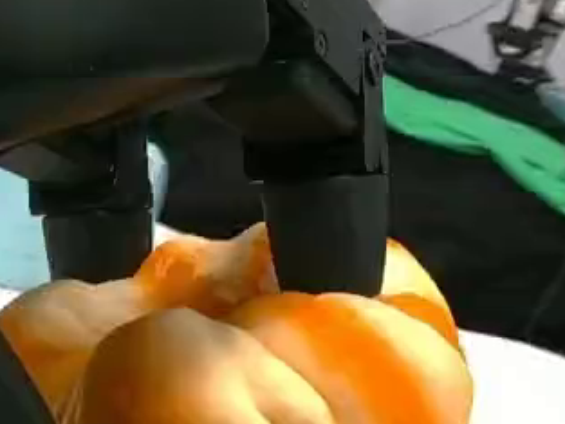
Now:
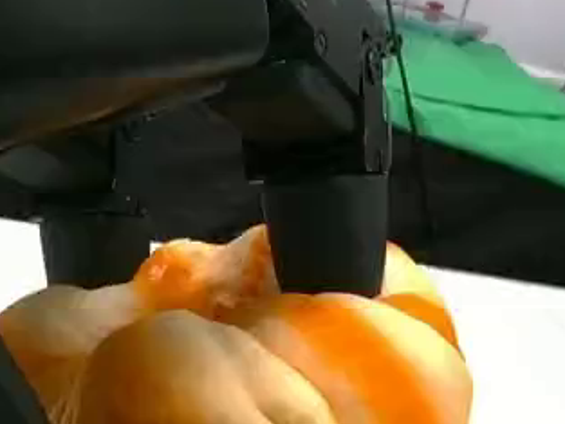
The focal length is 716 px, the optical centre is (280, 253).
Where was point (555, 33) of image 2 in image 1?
out of view
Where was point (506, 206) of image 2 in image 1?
out of view
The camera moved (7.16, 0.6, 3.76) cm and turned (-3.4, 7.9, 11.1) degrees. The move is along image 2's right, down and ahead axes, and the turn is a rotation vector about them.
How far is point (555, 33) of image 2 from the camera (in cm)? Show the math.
Same point in image 1: out of view, so can't triangulate
Estimated depth: about 200.0 cm
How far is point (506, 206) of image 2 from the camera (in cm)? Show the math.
Same point in image 1: out of view, so can't triangulate
Estimated depth: about 72.7 cm
